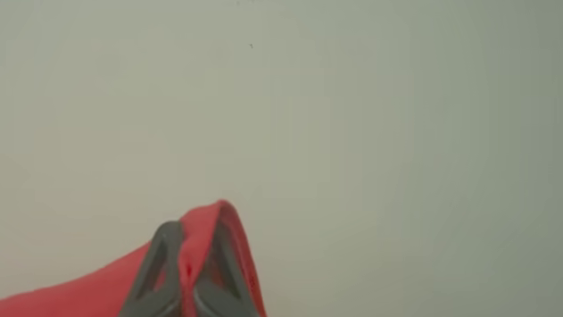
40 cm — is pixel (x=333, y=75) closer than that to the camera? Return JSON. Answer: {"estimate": true}
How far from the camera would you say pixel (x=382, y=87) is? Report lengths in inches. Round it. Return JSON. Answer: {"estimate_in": 9}
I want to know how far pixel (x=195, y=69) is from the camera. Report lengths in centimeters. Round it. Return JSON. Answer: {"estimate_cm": 22}
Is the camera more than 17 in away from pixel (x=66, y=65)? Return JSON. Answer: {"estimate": false}
